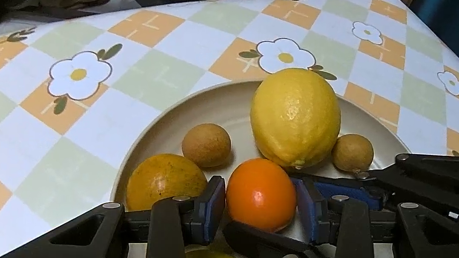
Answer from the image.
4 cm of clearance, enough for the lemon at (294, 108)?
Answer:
No
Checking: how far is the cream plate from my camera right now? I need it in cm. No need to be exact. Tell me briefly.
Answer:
Its depth is about 21 cm.
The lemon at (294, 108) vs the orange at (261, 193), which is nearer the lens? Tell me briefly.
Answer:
That would be the orange.
